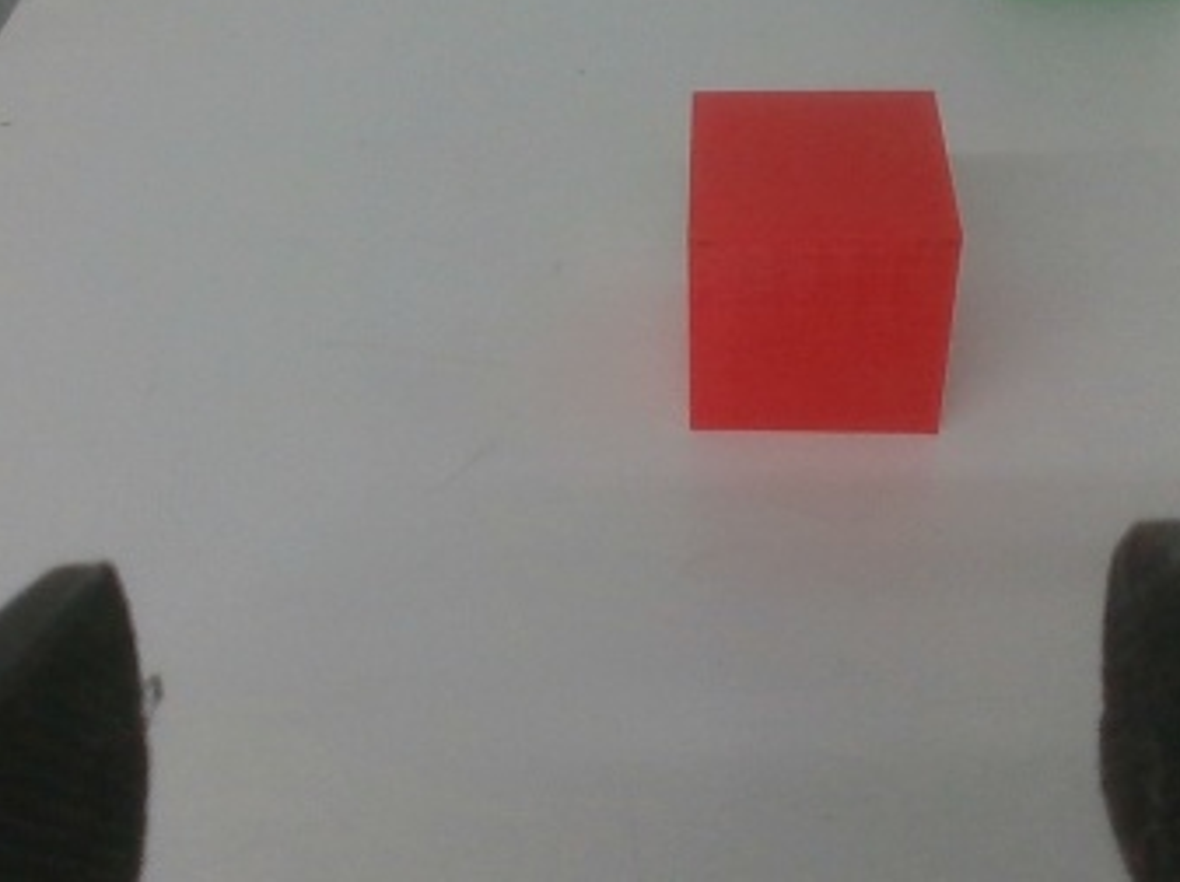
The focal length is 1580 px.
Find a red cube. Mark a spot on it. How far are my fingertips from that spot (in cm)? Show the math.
Where the fingertips would meet: at (652, 640), depth: about 11.9 cm
Red cube: at (821, 222), depth: about 29.1 cm
Forward = object depth - fingertip depth = 29.1 - 11.9 = 17.2 cm
Right of the fingertips: about 3.6 cm
Down from the fingertips: about -3.6 cm
Distance = sqrt(forward^2 + right^2 + down^2) = sqrt(17.2^2 + 3.6^2 + (-3.6)^2) = 17.9 cm
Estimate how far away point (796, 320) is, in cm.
29.8
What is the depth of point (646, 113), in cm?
41.4
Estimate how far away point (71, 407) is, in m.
0.333
